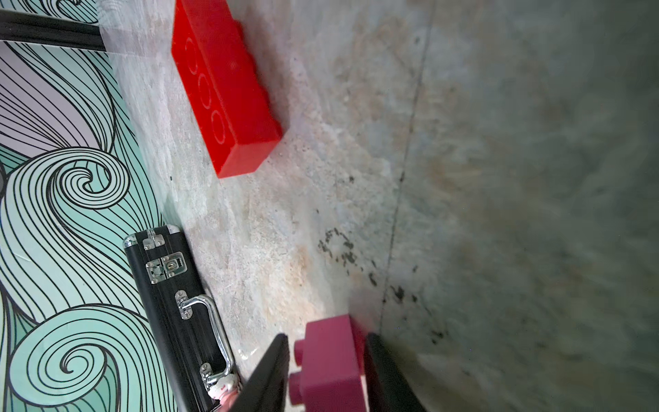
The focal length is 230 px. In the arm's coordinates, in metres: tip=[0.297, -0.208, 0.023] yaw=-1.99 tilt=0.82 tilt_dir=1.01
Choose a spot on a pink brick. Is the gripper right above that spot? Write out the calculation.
Pink brick: at (327, 359)
Where the gripper would land: (325, 341)
Offset right in the image ≈ 0.012 m
Offset up in the image ≈ 0.010 m, after correcting for the viewing angle (in raw pixels, the point is below the landing spot)
Image right, in the arm's axes = (cos(yaw), sin(yaw)) = (cos(-1.99), sin(-1.99)) = (-0.407, -0.913)
Image up, in the arm's axes = (-sin(yaw), cos(yaw)) = (0.913, -0.407)
Move = offset right · image right + offset up · image up = 0.012 · (-0.407, -0.913) + 0.010 · (0.913, -0.407) = (0.004, -0.015) m
Goal = tip + move = (0.297, -0.208) + (0.004, -0.015) = (0.301, -0.223) m
Distance to move = √(0.004² + (-0.015)²) = 0.016 m
Lined up (within 0.02 m)? 0.016 < 0.02, so yes
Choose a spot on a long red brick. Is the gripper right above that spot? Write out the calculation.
Long red brick: at (228, 89)
Where the gripper would land: (325, 341)
Offset right in the image ≈ -0.047 m
Offset up in the image ≈ 0.090 m
Image right, in the arm's axes = (cos(yaw), sin(yaw)) = (cos(-1.99), sin(-1.99)) = (-0.407, -0.913)
Image up, in the arm's axes = (-sin(yaw), cos(yaw)) = (0.913, -0.407)
Move = offset right · image right + offset up · image up = -0.047 · (-0.407, -0.913) + 0.090 · (0.913, -0.407) = (0.101, 0.006) m
Goal = tip + move = (0.297, -0.208) + (0.101, 0.006) = (0.398, -0.202) m
Distance to move = √(0.101² + 0.006²) = 0.101 m
Lined up (within 0.02 m)? 0.101 ≥ 0.02, so no
